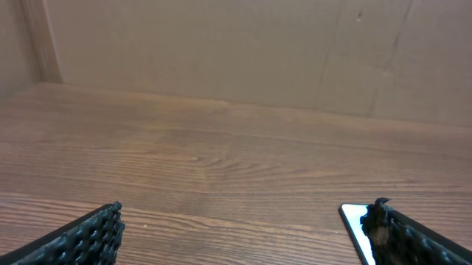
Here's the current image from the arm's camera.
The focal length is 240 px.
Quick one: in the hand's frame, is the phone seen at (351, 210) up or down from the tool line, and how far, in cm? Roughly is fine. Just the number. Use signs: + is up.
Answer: -16
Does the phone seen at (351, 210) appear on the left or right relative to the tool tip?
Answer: right
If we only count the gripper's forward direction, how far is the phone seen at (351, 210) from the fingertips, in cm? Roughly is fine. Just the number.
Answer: 17
